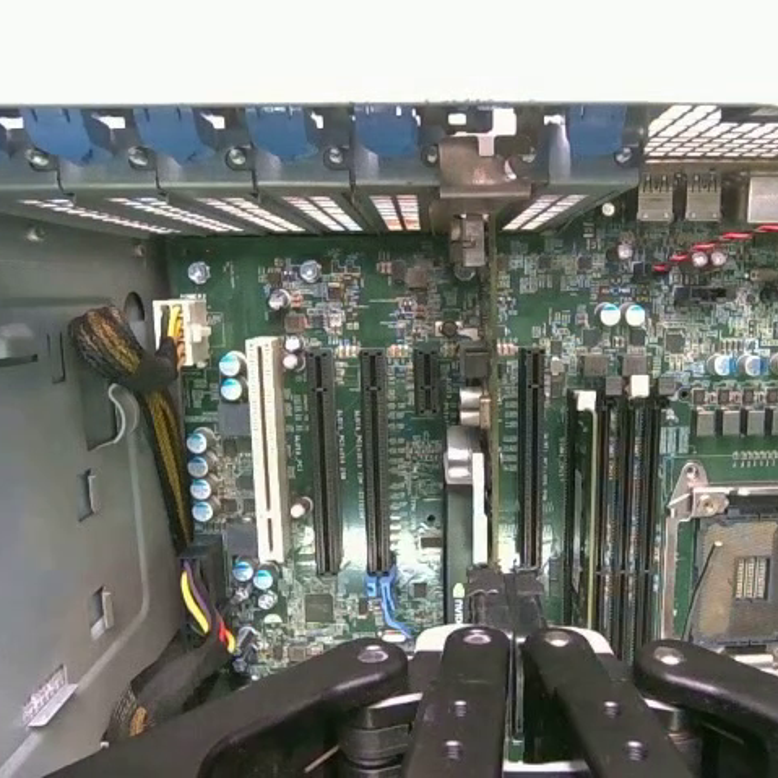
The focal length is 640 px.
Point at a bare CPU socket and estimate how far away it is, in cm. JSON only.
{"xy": [754, 567], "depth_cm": 26.8}
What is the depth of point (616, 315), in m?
0.243
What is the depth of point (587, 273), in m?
0.248
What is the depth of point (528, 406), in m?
0.247
